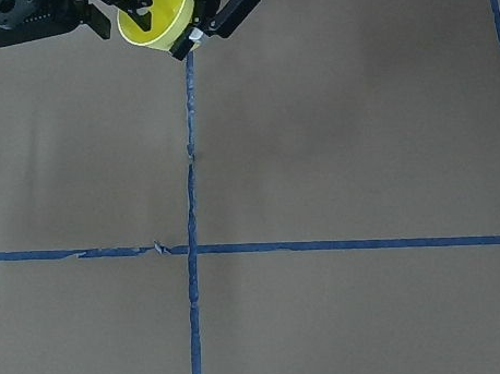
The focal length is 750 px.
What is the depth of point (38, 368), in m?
0.778
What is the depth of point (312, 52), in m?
0.954
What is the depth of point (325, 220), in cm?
85.5
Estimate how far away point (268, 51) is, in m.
0.946
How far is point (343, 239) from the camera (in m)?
0.845
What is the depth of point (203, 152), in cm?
88.2
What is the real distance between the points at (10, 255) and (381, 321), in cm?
41.0
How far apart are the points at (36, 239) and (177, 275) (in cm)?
16.2
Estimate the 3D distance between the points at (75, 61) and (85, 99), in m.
0.055
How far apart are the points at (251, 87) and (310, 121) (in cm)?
8.4
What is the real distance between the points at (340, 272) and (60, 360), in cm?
31.2
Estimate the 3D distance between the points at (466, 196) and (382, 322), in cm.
18.5
